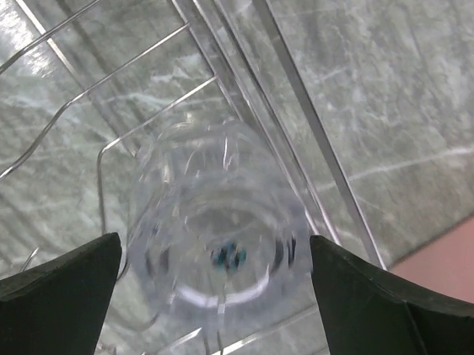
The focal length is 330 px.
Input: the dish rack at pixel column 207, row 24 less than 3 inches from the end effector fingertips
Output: No
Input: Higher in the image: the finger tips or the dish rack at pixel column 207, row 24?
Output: The dish rack at pixel column 207, row 24
